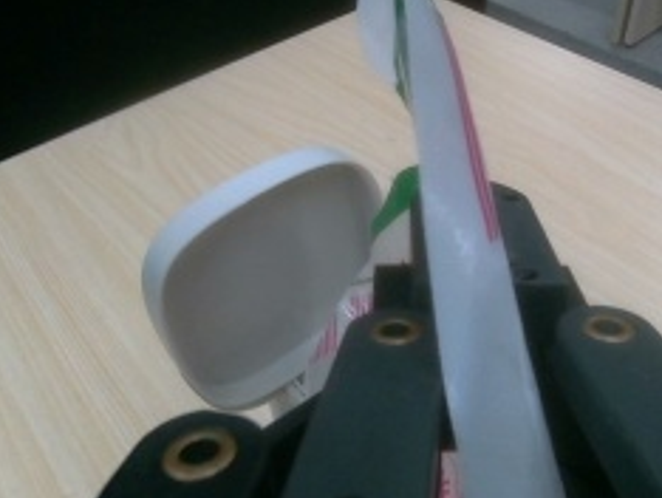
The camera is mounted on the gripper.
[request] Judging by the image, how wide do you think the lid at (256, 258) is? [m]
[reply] 0.072 meters.
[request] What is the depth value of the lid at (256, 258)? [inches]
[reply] 6.6 inches.
